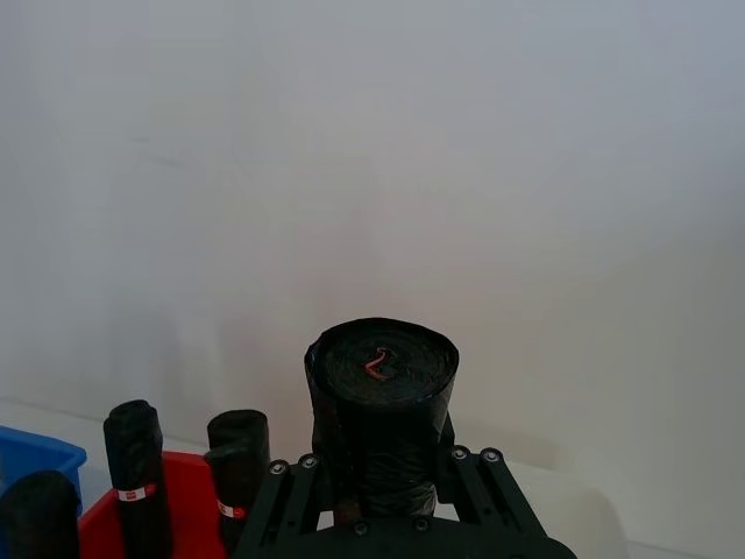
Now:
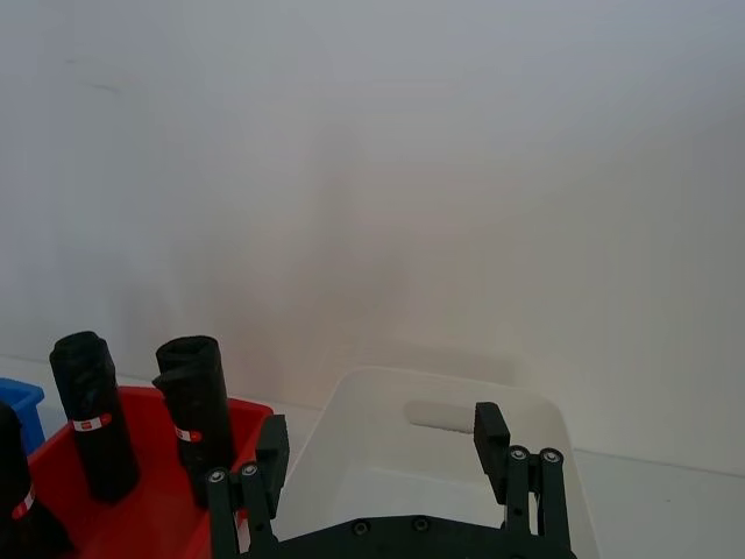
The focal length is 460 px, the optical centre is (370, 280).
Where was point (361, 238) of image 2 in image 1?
[405, 312]
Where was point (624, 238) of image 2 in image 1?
[673, 324]
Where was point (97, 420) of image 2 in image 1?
[141, 491]
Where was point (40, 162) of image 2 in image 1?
[101, 228]
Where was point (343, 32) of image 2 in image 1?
[398, 121]
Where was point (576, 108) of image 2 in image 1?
[624, 198]
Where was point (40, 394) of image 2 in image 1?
[83, 456]
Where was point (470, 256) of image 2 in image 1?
[515, 335]
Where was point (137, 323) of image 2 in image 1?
[178, 384]
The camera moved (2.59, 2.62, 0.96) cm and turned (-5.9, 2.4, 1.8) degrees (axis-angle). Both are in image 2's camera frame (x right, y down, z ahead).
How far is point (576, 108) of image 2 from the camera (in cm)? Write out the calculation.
In image 1: (624, 198)
Lens distortion: small
Corrected for the turn = (624, 198) rotated by (5.9, -2.4, -1.8) degrees = (602, 143)
Shift in y = 143 − 108 = 35 px
Pixels from centre = 143 − 280 = -137 px
Depth = (focal length × move down − pixels from centre × move ahead) ÷ shift = (460 × 2.62 − (-137) × 0.96) ÷ 35 = (1205.2 − (-131.52)) ÷ 35 = 1336.72 ÷ 35 = 38.2 cm
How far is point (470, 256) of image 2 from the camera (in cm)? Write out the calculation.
In image 1: (515, 335)
Lens distortion: small
Corrected for the turn = (515, 335) rotated by (5.9, -2.4, -1.8) degrees = (494, 283)
Shift in y = 283 − 256 = 27 px
Pixels from centre = 283 − 280 = 3 px
Depth = (focal length × move down − pixels from centre × move ahead) ÷ shift = (460 × 2.62 − 3 × 0.96) ÷ 27 = (1205.2 − 2.88) ÷ 27 = 1202.32 ÷ 27 = 44.5 cm
